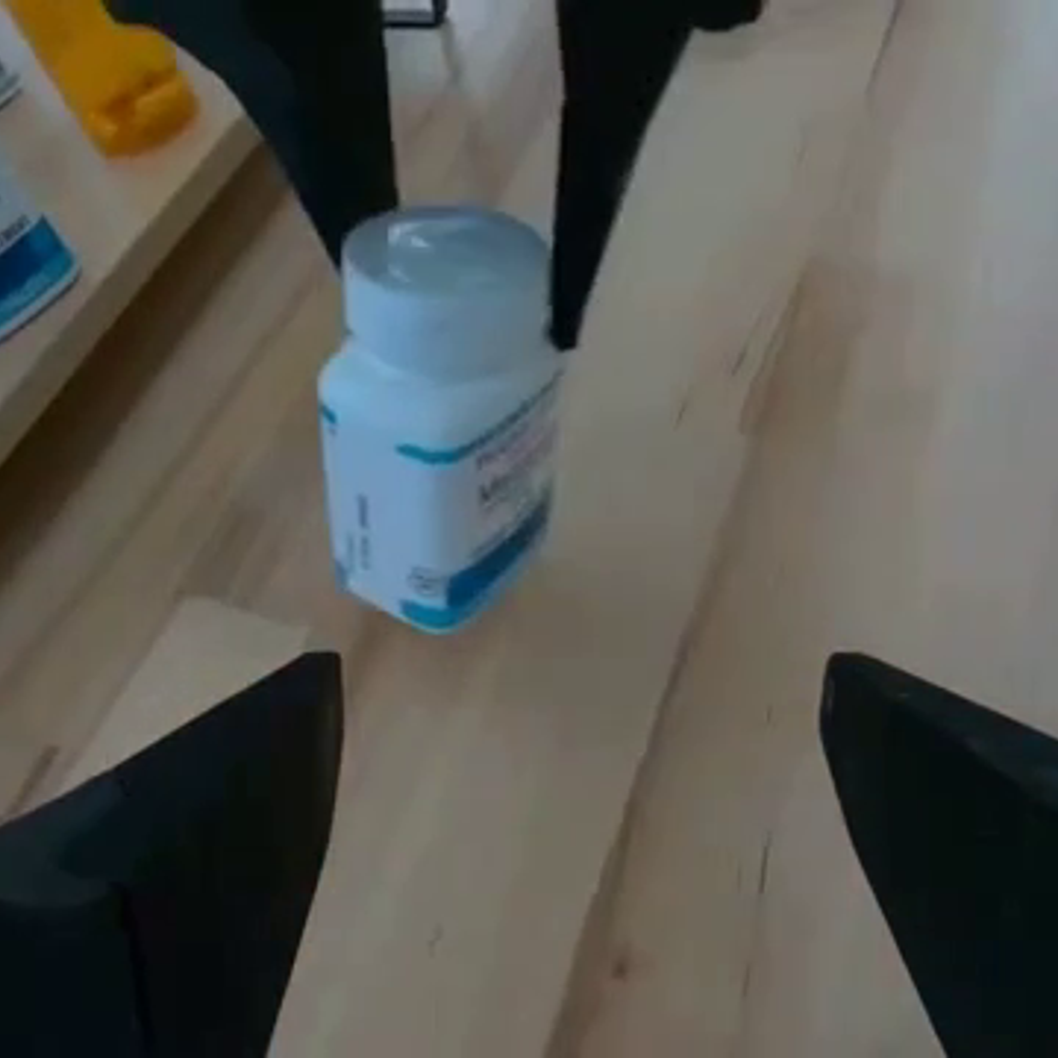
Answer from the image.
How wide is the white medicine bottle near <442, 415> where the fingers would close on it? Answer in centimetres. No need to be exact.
5

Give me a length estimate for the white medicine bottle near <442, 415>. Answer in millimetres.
90

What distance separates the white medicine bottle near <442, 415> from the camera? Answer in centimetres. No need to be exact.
18

